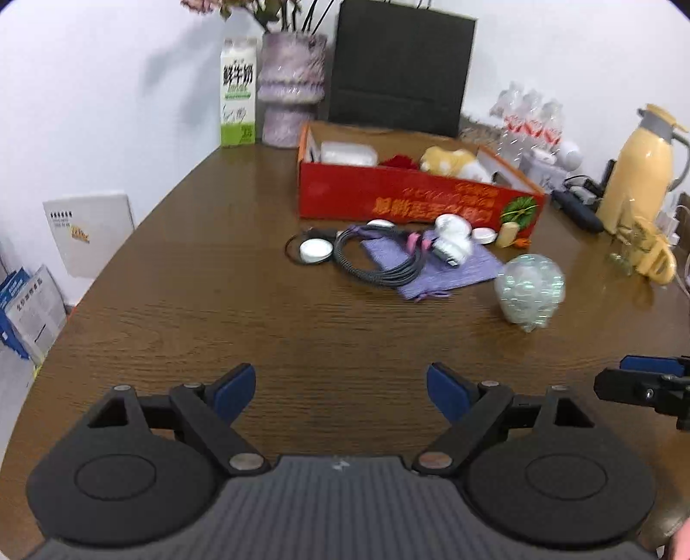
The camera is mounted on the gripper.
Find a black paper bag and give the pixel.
(398, 69)
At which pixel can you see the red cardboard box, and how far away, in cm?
(414, 203), 35.9 centimeters
